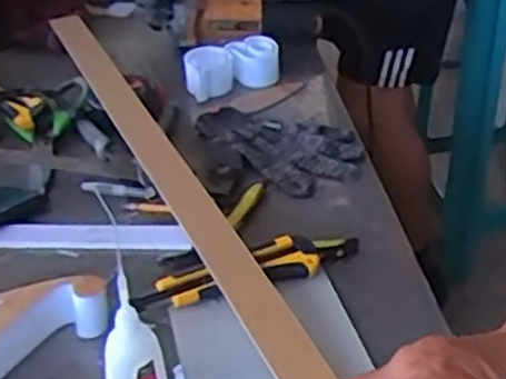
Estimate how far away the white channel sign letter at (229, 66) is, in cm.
107.0
